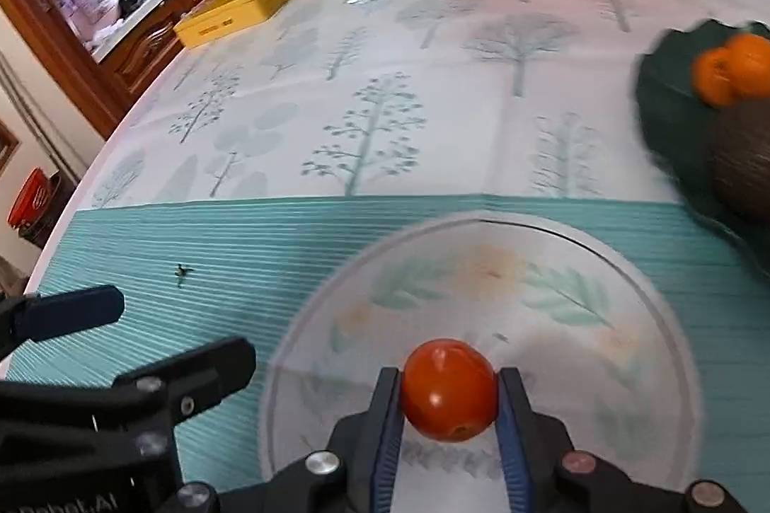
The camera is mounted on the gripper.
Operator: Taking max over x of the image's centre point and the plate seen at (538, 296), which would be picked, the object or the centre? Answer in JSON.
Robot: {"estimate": "the object"}
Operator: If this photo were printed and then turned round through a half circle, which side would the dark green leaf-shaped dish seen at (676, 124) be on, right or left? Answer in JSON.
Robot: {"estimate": "left"}
